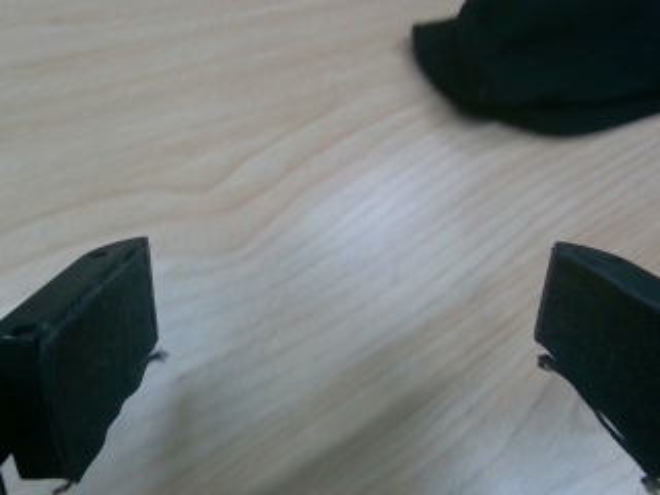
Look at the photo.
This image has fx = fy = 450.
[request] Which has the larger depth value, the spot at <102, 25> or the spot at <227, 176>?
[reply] The spot at <102, 25>.
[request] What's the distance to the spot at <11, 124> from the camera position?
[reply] Roughly 149 millimetres.
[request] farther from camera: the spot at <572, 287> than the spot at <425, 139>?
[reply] Nope.
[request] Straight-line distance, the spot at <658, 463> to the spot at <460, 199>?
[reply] Roughly 104 millimetres.
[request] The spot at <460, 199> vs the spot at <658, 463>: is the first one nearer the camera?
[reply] Nope.
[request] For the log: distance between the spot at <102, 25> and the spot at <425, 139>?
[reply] Roughly 143 millimetres.
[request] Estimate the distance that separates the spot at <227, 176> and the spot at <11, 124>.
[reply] Roughly 79 millimetres.
